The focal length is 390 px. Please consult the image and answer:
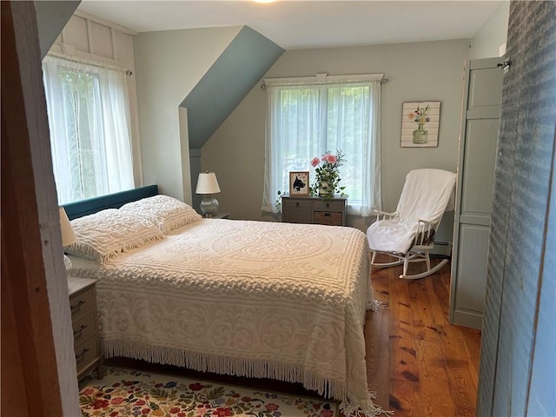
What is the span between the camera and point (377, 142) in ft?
15.2

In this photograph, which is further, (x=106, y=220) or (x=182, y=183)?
(x=182, y=183)

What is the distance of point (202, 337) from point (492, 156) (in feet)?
7.30

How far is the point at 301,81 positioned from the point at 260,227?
7.35 ft

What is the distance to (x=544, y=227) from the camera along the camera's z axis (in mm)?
630

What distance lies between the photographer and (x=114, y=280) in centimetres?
234

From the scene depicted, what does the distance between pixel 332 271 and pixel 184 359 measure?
3.32 ft

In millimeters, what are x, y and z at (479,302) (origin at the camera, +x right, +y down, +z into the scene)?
(1477, 692, 2887)

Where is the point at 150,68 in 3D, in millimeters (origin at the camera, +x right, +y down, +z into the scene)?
(-1251, -1379, 3861)

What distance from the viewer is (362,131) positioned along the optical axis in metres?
4.68

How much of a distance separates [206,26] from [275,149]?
1797 mm

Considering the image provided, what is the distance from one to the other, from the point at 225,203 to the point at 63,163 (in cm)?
254

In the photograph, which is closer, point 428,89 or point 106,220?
point 106,220

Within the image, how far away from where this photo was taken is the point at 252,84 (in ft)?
16.1

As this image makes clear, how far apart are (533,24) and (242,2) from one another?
2.67 meters

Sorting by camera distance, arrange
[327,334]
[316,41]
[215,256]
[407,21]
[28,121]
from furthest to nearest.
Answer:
1. [316,41]
2. [407,21]
3. [215,256]
4. [327,334]
5. [28,121]

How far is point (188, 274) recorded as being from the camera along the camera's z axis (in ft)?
7.46

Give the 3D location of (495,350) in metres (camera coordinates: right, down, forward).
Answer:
(0.51, 0.33, 0.92)

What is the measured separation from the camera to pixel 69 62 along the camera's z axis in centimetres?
313

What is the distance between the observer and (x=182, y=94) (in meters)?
3.82

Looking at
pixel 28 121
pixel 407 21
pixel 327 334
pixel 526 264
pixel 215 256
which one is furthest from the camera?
pixel 407 21

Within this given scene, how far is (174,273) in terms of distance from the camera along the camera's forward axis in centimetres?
229

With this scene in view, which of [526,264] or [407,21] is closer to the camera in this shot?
[526,264]
